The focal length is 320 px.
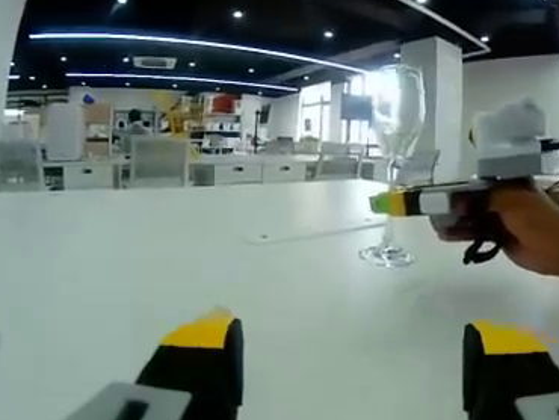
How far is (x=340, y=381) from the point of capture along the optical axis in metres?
0.204

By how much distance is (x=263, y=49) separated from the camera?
14.822 ft

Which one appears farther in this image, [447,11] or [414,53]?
[414,53]

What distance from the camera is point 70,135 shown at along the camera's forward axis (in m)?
1.690

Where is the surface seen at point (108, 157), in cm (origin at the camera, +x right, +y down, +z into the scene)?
(-127.6, -33.1, 209.3)

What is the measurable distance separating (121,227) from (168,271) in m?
0.233

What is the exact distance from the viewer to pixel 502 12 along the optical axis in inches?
97.36

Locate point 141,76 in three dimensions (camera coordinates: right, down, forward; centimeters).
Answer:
(-256.6, -223.9, 498.7)

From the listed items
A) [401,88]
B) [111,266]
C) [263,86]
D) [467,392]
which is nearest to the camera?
[467,392]

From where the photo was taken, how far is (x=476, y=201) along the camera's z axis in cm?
26.4

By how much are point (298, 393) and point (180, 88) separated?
6055 mm

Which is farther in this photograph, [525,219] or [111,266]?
[111,266]

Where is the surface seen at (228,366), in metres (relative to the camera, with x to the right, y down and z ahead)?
(-0.017, 0.048, 0.091)

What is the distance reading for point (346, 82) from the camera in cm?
475.2

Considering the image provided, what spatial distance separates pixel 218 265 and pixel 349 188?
29.99 inches

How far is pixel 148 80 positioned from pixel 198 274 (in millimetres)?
5856

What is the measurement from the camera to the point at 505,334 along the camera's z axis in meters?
0.082

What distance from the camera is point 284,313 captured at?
0.304 meters

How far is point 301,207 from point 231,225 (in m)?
0.235

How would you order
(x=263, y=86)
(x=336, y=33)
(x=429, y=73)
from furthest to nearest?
(x=263, y=86), (x=336, y=33), (x=429, y=73)

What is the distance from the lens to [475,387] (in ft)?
0.232

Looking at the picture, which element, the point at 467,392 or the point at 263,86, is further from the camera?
the point at 263,86

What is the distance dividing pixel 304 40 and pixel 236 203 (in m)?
4.240
